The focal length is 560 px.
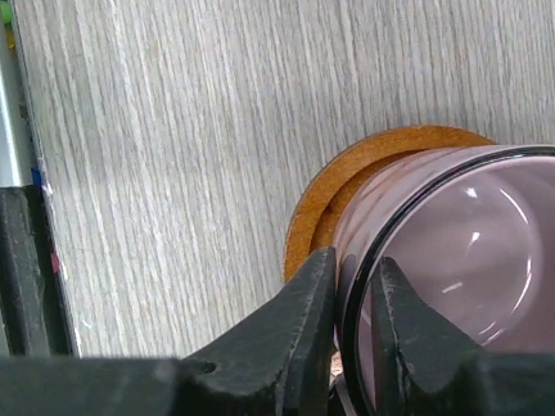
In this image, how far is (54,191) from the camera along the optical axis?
0.22 m

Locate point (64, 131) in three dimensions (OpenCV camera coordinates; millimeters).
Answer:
(-77, -28, 217)

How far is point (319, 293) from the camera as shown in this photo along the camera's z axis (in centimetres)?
10.9

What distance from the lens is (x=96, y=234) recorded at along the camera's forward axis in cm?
22.1

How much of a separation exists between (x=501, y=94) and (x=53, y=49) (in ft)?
0.55

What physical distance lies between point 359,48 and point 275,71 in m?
0.03

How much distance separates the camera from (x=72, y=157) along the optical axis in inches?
8.57

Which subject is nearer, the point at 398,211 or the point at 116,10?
the point at 398,211

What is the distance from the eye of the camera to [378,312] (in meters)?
0.10

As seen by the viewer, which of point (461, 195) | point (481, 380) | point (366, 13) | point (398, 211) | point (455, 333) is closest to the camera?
point (481, 380)

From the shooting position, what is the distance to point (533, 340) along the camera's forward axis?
16.6 centimetres

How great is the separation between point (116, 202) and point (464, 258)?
0.425 feet

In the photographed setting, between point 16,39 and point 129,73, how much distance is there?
40 mm

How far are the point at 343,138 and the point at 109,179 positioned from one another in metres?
0.09

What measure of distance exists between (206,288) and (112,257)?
0.04 m

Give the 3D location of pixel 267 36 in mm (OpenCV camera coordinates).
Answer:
(-3, -64, 210)

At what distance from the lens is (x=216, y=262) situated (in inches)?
8.67

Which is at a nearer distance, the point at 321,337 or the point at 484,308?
the point at 321,337

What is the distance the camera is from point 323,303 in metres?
0.11

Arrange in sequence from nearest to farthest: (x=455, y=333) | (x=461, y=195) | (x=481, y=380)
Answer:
1. (x=481, y=380)
2. (x=455, y=333)
3. (x=461, y=195)

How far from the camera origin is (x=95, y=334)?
225 millimetres

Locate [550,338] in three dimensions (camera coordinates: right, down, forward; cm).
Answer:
(8.4, 4.0, 16.1)
